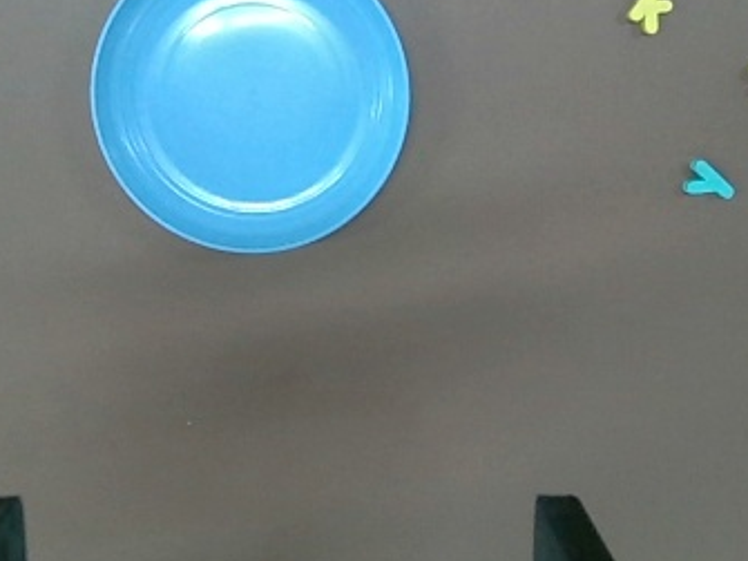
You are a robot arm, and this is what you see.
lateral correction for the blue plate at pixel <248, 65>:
left
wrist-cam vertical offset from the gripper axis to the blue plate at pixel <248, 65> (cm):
10.6 up
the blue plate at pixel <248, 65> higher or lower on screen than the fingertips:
higher
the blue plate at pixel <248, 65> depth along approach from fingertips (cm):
40.1
